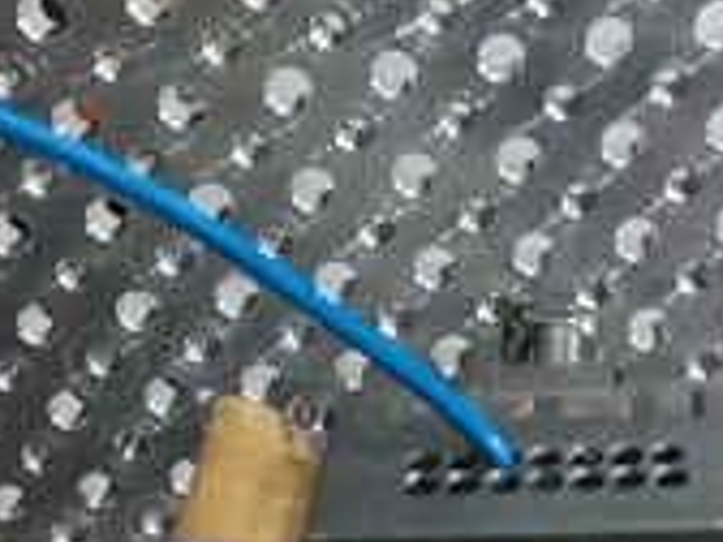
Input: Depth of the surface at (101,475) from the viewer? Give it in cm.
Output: Roughly 28.1 cm.
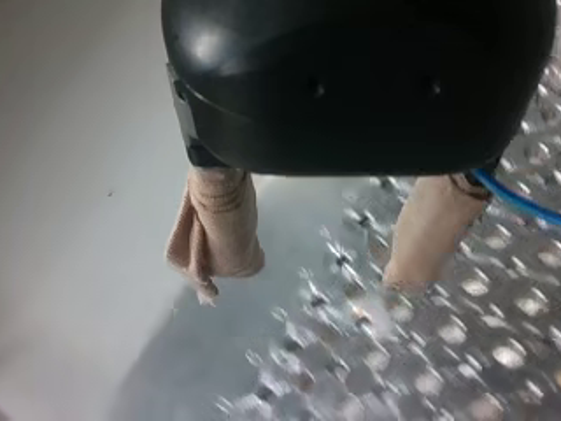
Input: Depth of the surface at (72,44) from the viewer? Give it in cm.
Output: Roughly 175.3 cm.
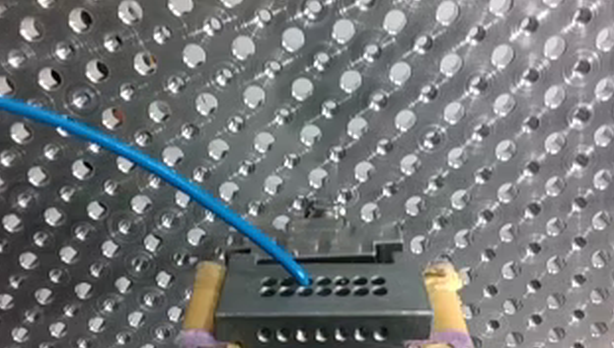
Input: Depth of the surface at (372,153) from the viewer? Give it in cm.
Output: Roughly 25.1 cm.
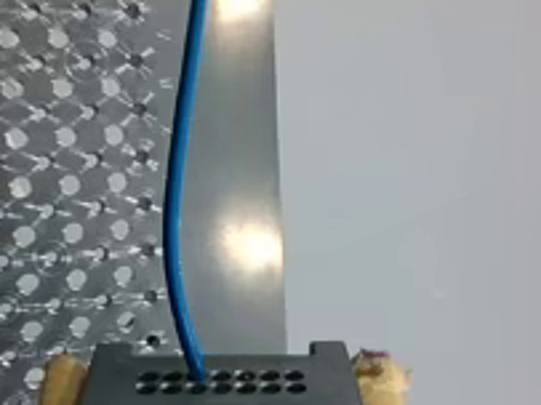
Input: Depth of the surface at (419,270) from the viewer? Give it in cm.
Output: Roughly 113.0 cm.
